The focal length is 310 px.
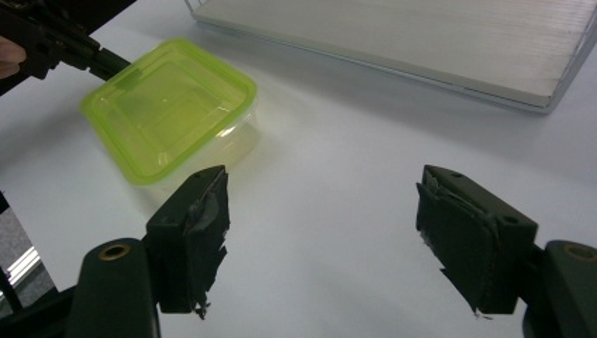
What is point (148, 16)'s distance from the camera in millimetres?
447

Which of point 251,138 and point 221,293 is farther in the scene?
point 251,138

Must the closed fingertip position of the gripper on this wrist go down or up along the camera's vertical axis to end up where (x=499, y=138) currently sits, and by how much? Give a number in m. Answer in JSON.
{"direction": "up", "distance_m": 0.027}

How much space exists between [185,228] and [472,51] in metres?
0.25

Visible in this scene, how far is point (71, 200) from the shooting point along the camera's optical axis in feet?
0.91

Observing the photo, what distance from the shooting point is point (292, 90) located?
0.932 ft

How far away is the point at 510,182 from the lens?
189 mm

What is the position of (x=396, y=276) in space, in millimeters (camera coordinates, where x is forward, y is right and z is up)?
(177, 57, -63)

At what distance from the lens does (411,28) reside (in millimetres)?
267

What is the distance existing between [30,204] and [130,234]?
131 mm

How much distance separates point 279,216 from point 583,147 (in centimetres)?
19.8

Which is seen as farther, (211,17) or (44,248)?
(211,17)

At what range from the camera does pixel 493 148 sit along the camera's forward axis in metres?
0.20

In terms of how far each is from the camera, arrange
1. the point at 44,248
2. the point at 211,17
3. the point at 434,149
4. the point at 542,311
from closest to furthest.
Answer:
the point at 542,311, the point at 434,149, the point at 44,248, the point at 211,17

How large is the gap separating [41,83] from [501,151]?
0.54 meters

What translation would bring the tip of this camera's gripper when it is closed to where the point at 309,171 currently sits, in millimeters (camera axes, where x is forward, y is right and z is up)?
(119, 0, 5)

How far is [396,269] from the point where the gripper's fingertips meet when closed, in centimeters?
9.8

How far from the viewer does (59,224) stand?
0.868 ft

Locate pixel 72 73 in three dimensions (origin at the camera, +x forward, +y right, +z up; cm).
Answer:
(40.8, -30.3, 12.7)

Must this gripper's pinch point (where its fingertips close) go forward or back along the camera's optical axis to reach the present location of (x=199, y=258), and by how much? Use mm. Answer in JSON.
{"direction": "back", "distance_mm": 37}

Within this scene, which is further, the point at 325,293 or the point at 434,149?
the point at 434,149

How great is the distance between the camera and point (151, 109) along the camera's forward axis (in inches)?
10.27

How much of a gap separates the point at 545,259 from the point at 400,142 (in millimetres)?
167

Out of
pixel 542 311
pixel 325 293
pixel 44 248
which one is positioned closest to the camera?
pixel 542 311

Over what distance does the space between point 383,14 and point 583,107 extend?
173 mm

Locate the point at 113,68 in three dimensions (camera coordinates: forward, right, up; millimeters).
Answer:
(289, -176, 96)

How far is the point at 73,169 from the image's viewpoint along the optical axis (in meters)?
0.30
